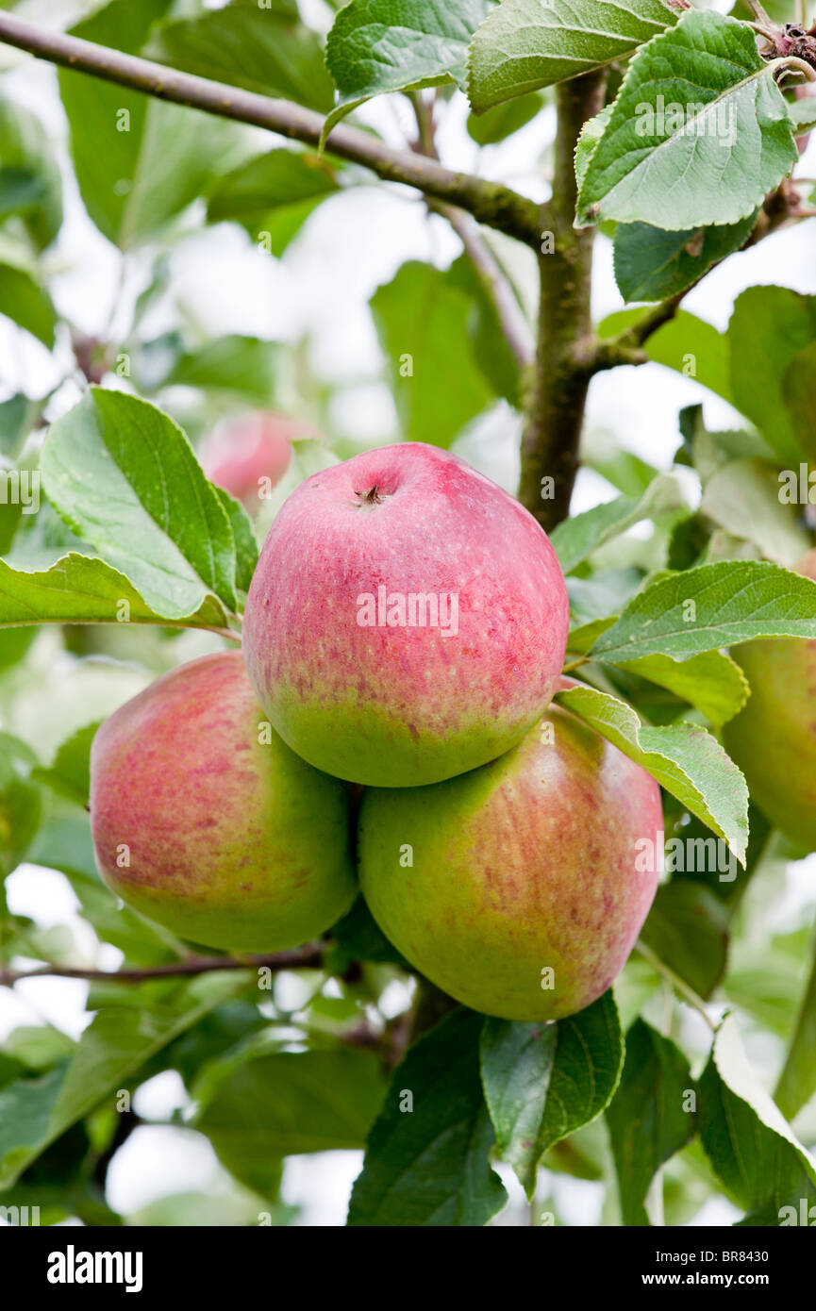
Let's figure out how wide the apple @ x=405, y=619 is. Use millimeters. 73 mm
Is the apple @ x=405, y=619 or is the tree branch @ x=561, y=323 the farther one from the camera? The tree branch
